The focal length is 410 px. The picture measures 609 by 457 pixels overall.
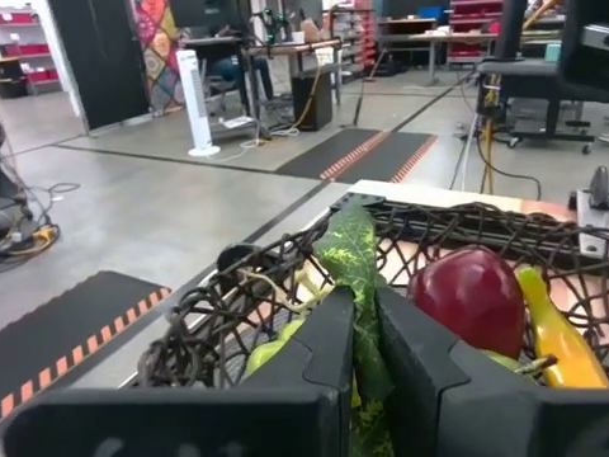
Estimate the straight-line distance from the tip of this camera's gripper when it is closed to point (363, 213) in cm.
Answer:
2.6

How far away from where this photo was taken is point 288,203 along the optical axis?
102.43 inches

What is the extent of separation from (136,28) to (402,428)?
5.08m

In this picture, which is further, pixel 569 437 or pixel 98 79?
pixel 98 79

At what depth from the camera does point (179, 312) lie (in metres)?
0.23

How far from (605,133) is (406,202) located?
3.62 metres

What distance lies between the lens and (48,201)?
3.00 meters

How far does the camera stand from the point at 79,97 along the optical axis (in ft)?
13.95

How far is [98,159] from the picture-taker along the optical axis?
12.398ft

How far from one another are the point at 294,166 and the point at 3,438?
10.447 feet

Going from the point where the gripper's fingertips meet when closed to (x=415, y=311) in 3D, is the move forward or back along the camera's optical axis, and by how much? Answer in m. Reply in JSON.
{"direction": "back", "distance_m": 0.021}

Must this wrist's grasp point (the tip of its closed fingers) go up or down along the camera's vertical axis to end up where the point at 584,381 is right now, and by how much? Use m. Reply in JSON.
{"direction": "down", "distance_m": 0.067}

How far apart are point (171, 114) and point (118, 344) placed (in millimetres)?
4081

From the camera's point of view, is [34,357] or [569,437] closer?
[569,437]

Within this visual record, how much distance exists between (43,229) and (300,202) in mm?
1553

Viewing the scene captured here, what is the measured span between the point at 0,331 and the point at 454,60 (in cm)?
602.8

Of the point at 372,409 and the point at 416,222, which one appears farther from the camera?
the point at 416,222

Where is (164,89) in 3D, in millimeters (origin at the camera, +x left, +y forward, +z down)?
(1563, 4689, -1558)

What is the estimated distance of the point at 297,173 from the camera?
9.977ft

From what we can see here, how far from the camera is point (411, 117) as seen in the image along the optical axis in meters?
4.17

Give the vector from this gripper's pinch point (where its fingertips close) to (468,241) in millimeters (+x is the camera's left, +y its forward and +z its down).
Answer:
(-170, 345, -5)

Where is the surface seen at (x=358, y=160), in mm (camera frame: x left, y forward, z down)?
(-424, 3185, -528)

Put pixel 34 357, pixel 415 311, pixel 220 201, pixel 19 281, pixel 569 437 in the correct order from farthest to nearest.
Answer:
1. pixel 220 201
2. pixel 19 281
3. pixel 34 357
4. pixel 415 311
5. pixel 569 437

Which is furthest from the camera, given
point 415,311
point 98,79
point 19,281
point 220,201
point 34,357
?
point 98,79

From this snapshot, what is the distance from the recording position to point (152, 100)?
15.363 ft

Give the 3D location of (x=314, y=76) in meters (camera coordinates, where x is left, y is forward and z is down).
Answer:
(-0.093, 3.748, -1.381)

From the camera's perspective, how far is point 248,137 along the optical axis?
3.96m
